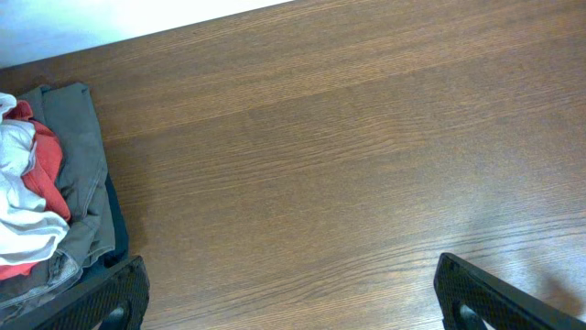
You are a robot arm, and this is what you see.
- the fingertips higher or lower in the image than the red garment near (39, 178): lower
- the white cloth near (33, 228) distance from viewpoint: 30.8 cm
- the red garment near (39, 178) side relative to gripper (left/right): left
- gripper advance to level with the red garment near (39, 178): 21.6 cm
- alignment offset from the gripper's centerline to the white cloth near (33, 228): left 27.2 cm, down 12.3 cm
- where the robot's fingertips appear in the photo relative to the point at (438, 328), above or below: above
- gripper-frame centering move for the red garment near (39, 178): left 28.3 cm, down 8.5 cm
